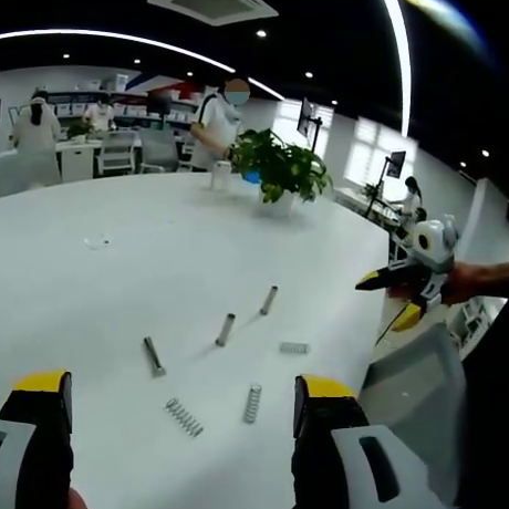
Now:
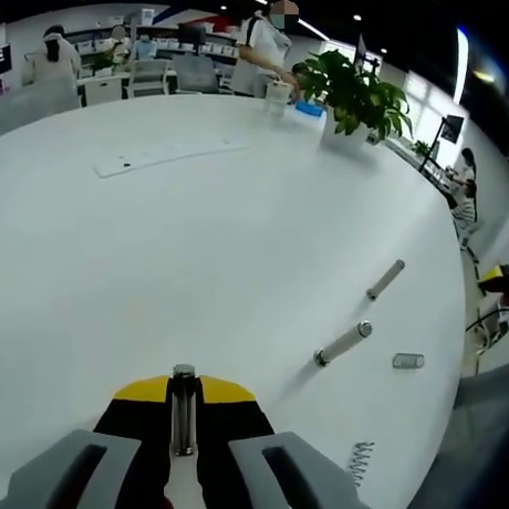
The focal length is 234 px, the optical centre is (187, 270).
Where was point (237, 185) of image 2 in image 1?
[177, 254]
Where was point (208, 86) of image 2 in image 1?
[169, 159]
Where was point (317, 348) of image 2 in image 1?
[216, 337]
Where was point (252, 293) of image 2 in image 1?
[179, 312]
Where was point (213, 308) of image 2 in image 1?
[157, 319]
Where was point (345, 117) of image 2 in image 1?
[271, 188]
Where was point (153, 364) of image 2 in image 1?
[127, 343]
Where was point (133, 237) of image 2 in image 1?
[114, 286]
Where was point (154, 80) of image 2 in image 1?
[122, 150]
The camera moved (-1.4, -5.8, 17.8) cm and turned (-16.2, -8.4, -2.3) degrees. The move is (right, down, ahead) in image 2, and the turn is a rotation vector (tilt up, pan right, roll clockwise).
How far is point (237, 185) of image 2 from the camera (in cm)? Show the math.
Match in image 1: (177, 254)
Lens distortion: too large to triangulate
Depth: about 30.6 cm
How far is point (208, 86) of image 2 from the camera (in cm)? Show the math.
Match in image 1: (169, 159)
Lens distortion: too large to triangulate
Depth: about 161.0 cm
